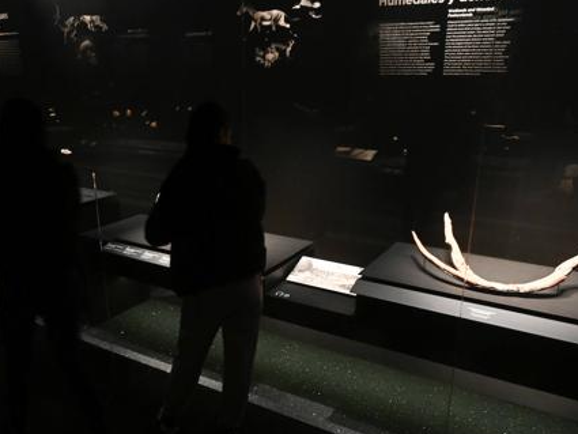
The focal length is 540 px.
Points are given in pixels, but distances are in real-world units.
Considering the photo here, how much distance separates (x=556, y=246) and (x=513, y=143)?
0.64 metres

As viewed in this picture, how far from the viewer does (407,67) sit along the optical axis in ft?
10.4

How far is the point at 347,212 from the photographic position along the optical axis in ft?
11.9

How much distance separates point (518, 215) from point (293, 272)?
1356 mm

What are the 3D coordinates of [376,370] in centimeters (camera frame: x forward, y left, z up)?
(347, -55, -97)

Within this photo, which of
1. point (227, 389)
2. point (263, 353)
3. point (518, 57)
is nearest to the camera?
point (227, 389)

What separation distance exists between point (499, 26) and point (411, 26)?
18.0 inches

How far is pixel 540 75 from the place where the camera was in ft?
9.57

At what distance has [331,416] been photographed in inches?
117

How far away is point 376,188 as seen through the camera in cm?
350

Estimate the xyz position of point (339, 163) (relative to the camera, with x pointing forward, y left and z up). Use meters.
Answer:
(3.59, -0.32, 0.34)

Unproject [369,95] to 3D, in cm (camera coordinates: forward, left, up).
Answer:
(334, -48, 72)

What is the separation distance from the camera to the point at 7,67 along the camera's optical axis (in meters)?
3.00

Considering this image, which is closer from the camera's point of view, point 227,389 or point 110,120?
point 227,389

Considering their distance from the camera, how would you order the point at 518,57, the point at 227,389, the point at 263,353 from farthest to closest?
the point at 263,353 → the point at 518,57 → the point at 227,389

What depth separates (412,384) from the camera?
334cm

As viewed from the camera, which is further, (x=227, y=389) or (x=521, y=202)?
(x=521, y=202)

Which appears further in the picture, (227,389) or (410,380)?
(410,380)

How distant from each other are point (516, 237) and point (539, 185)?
1.08 ft

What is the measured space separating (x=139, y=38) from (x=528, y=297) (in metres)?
2.57

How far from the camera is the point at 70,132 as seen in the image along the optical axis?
3142 mm

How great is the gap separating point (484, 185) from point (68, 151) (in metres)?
2.43

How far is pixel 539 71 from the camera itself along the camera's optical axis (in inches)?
115
